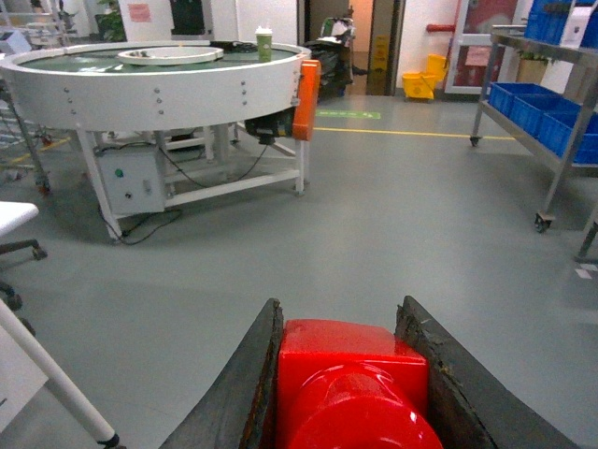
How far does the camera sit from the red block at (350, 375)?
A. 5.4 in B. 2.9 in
B.
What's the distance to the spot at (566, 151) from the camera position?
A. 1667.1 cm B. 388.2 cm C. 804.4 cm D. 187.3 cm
D.
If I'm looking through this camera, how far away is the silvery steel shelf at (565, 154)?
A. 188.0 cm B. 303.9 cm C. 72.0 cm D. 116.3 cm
A.
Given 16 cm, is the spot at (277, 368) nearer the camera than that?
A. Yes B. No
A.
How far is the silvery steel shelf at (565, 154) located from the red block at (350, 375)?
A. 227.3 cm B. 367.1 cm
A.
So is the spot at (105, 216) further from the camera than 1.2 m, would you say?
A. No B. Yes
B.
